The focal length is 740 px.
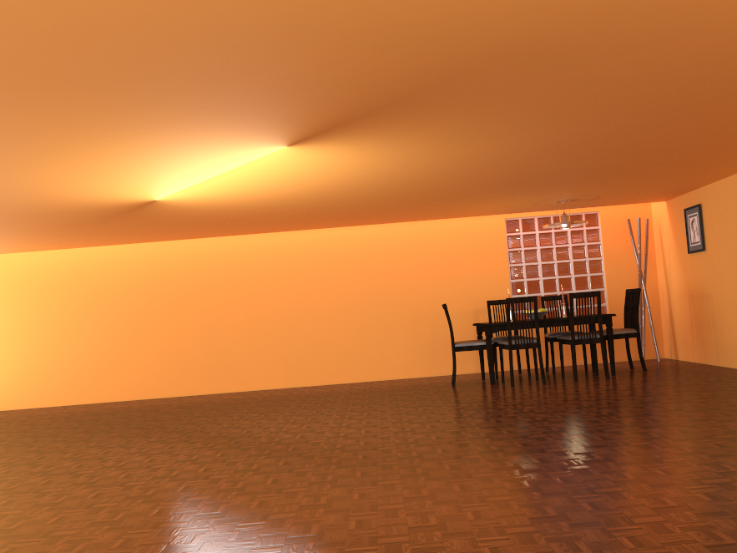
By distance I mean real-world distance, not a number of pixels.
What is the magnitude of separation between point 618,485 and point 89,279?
6.96 m

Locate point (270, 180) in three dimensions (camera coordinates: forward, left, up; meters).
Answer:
(5.09, 0.67, 0.65)

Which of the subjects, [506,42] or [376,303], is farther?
[376,303]

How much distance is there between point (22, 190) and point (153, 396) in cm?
404

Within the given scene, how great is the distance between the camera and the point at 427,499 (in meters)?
2.91

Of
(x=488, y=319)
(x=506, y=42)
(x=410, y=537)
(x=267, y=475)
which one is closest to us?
(x=410, y=537)

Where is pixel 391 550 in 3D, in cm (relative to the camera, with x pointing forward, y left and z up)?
(231, -7, -86)

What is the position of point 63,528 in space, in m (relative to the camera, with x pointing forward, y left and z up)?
(2.91, 1.20, -0.99)

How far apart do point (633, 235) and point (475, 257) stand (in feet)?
5.69

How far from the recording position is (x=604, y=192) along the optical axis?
22.7ft

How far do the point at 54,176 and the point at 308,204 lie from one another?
2.26 m

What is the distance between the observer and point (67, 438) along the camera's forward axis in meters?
5.59

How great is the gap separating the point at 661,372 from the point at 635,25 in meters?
4.88

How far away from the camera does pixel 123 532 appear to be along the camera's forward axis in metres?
2.78

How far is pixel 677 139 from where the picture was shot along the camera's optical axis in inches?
188

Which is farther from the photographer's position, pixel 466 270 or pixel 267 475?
pixel 466 270

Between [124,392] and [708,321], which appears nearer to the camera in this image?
[708,321]

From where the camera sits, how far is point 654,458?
3308 millimetres

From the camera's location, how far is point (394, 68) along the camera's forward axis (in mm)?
2960

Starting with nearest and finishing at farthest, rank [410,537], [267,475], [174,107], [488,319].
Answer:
[410,537], [174,107], [267,475], [488,319]

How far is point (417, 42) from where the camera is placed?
8.85 feet

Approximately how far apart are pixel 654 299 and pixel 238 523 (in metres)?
6.72

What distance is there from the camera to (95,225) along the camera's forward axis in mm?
6477
